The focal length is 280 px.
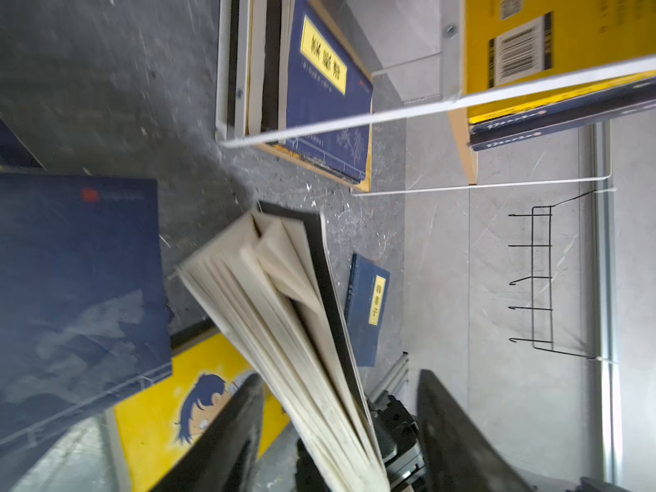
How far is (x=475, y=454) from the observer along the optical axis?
64mm

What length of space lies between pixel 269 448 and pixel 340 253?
265 mm

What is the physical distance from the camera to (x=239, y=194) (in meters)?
0.281

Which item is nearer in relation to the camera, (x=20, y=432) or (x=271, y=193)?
(x=20, y=432)

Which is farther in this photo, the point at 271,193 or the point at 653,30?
the point at 271,193

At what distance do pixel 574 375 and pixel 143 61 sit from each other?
97.5cm

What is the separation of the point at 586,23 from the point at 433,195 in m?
0.715

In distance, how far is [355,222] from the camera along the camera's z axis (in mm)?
522

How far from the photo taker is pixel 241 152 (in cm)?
28.1

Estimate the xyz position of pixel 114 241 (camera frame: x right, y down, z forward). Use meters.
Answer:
(-0.125, -0.003, 0.168)

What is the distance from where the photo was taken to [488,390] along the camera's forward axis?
2.515ft

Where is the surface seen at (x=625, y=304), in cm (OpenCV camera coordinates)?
(70.0, 12.8, 61.9)

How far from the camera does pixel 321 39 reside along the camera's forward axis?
28.3 cm

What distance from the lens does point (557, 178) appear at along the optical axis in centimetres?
68.6

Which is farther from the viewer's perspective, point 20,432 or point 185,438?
point 185,438

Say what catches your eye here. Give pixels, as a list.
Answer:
- black book (288, 332)

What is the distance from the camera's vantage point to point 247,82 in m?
0.237

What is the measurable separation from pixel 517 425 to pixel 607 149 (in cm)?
69.2
